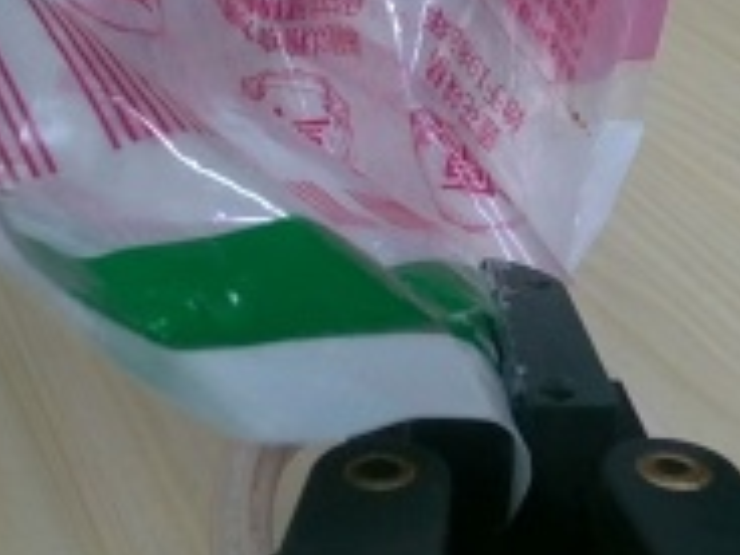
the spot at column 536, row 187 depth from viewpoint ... 14 centimeters
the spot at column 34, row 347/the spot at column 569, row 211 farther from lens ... the spot at column 34, row 347
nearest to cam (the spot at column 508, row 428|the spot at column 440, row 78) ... the spot at column 508, row 428
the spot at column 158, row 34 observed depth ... 10 centimeters
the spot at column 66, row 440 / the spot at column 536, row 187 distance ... 17 centimeters
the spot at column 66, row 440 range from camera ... 25 centimeters
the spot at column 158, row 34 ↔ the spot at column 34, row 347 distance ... 20 centimeters
